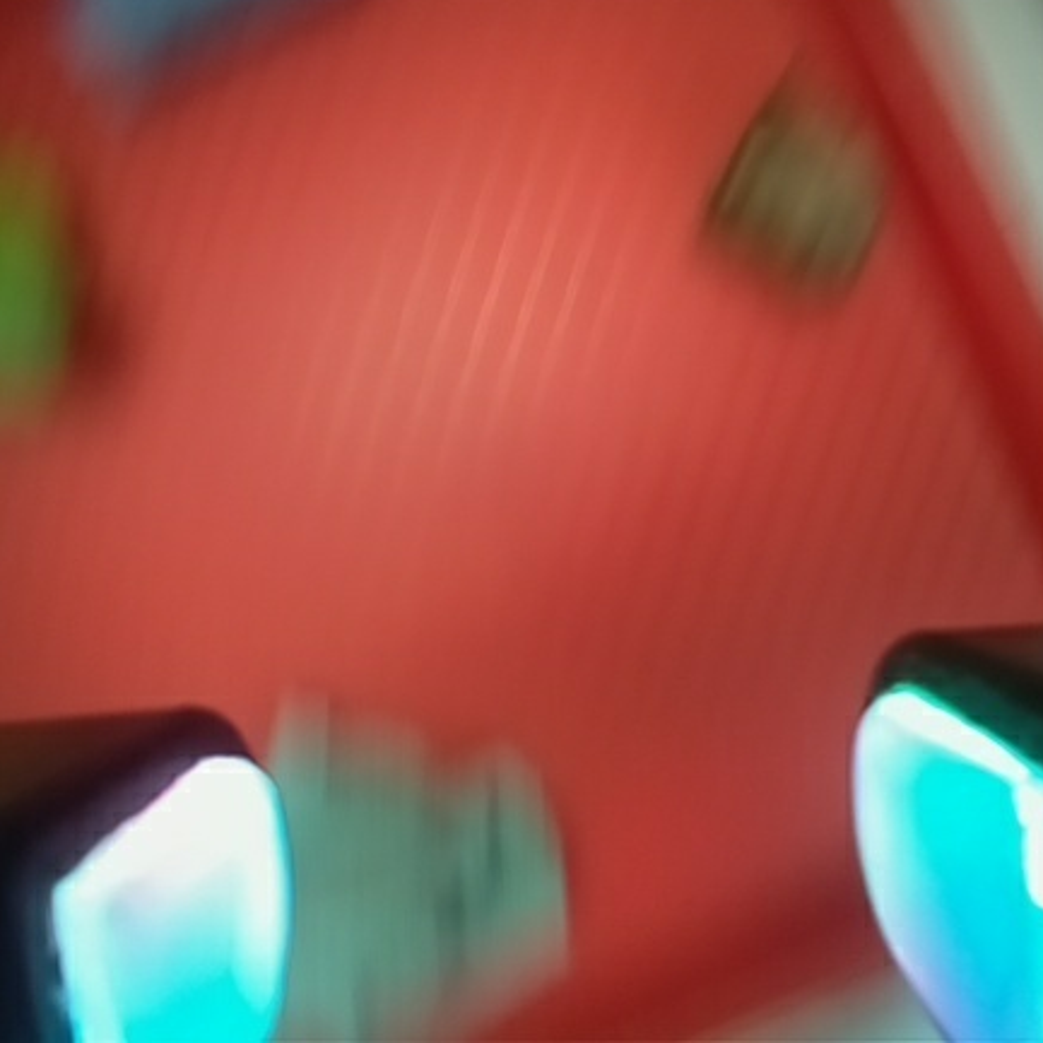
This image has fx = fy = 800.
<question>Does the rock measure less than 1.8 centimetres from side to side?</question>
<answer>no</answer>
